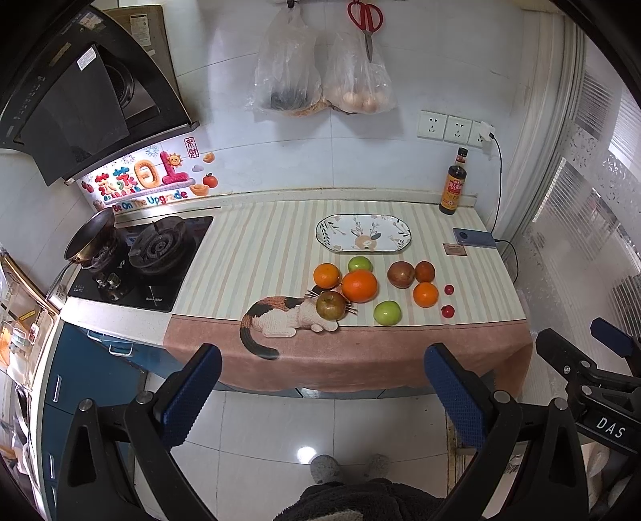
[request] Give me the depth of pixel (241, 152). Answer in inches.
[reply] Around 27.7 inches
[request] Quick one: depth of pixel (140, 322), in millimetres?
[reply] Around 561 millimetres
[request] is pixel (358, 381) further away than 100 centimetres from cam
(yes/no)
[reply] No
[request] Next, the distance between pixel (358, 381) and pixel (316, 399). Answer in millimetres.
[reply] Around 667 millimetres
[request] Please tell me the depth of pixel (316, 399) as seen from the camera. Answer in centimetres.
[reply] Around 111.8 centimetres
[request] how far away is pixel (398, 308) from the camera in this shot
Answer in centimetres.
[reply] Around 51.8 centimetres
